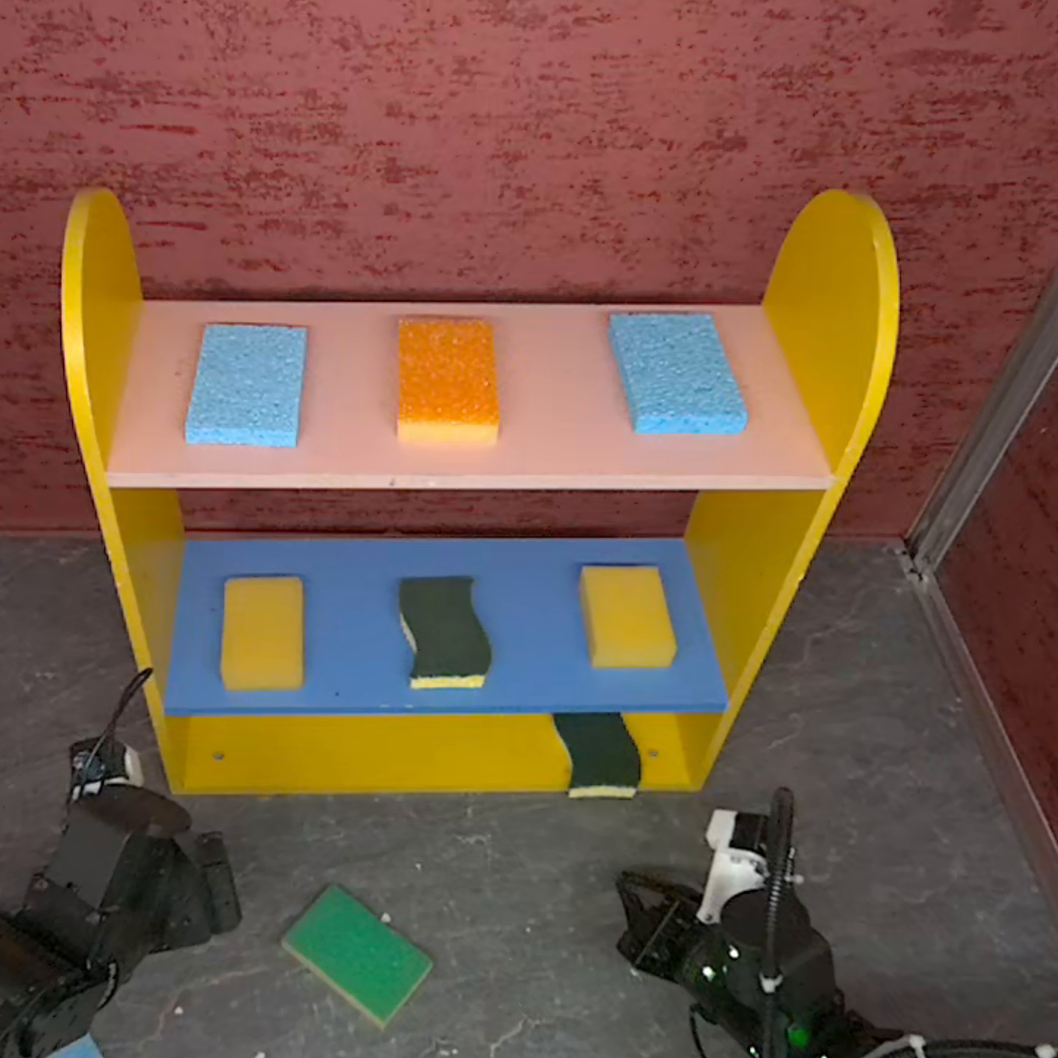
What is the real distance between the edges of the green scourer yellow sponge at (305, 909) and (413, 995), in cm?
11.8
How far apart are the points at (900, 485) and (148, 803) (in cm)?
97.6
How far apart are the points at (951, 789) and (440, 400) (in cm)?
67.7
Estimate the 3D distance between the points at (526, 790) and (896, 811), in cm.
35.8
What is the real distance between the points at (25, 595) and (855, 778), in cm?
90.0
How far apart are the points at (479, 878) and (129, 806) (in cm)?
43.1
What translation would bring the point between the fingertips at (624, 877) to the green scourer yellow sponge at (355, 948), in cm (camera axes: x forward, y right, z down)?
0.3, -23.0, 6.2
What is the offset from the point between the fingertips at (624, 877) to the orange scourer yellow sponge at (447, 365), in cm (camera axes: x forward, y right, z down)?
-15.2, -16.2, -39.7
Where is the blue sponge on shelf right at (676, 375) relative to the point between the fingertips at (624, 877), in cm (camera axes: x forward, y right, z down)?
-14.7, 0.2, -39.1
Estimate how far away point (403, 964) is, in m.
0.901
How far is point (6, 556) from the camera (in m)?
1.238
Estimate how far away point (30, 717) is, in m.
1.086
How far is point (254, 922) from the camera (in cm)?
94.5
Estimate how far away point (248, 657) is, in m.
0.924
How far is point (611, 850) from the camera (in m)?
0.993
